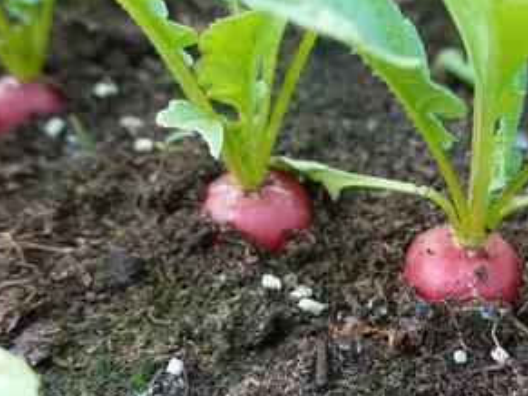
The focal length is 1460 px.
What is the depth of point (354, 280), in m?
0.393
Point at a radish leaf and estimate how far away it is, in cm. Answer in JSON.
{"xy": [240, 60], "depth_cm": 36.0}
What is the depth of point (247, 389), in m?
0.353
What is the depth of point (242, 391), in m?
0.353
